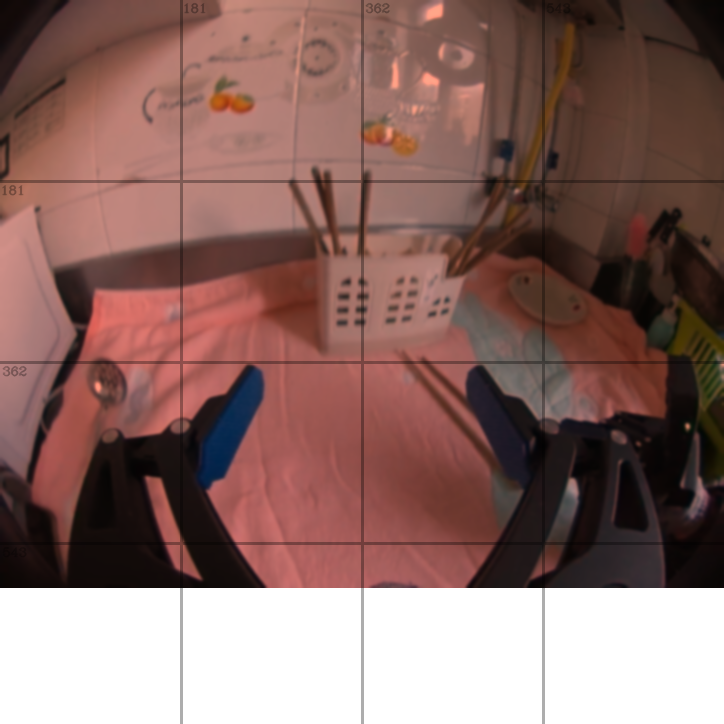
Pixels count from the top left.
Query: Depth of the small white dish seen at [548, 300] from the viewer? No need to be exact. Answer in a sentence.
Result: The distance between the camera and the small white dish seen at [548, 300] comes out to 500 millimeters.
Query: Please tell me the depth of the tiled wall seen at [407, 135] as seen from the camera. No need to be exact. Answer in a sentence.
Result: The camera sees the tiled wall seen at [407, 135] at a depth of 392 millimeters.
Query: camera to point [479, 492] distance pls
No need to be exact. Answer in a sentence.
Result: Judging by eye, point [479, 492] is 204 millimeters from the camera.
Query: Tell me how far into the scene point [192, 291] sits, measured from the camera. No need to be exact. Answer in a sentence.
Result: From where the picture was taken, point [192, 291] is about 371 millimeters away.
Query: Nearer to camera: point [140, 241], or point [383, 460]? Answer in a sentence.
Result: In this photo, of point [140, 241] and point [383, 460], the one closer to the camera is point [383, 460].
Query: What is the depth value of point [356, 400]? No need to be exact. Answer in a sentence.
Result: Along the camera's viewing axis, point [356, 400] is 299 millimeters out.
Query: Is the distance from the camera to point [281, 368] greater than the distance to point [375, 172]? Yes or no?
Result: No.
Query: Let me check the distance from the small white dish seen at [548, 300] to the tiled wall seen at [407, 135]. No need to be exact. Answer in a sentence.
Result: The small white dish seen at [548, 300] and the tiled wall seen at [407, 135] are 433 millimeters apart.
